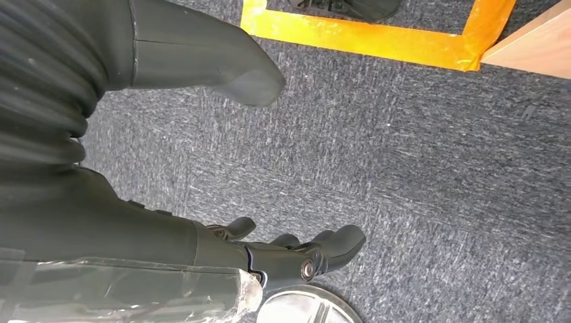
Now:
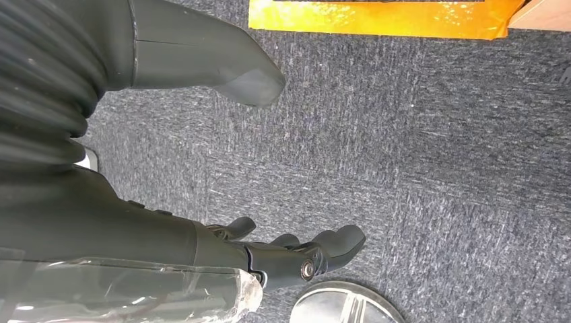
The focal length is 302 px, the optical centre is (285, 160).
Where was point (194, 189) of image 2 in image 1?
[175, 184]
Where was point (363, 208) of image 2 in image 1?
[336, 217]
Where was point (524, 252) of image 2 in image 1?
[478, 271]
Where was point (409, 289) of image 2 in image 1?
[371, 297]
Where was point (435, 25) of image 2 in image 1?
[415, 51]
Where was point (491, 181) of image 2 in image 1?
[454, 203]
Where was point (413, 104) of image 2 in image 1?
[390, 123]
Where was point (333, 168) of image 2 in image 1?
[310, 177]
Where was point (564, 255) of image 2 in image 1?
[513, 276]
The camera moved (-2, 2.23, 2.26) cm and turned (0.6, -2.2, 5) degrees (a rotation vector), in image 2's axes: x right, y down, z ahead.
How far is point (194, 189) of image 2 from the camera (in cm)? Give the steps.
Same point in image 1: (175, 184)
Lens distortion: small
Without the rotation = (175, 184) rotated by (-0.6, 2.2, -5) degrees = (190, 196)
Disparity in y = 196 - 189 = 7 px, too small to triangulate
Depth: about 88.1 cm
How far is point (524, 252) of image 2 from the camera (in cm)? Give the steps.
Same point in image 1: (478, 271)
Lens distortion: small
Without the rotation = (478, 271) rotated by (-0.6, 2.2, -5) degrees = (505, 259)
Disparity in x = 505 - 524 = -19 px
Pixels from centre = 505 - 285 = 220 px
Depth = (focal length * move right - pixels from centre * move ahead) / disparity = (302 * (-2) - 220 * 2.26) / (-19) = (-604 - 497.2) / (-19) = -1101.2 / (-19) = 58.0 cm
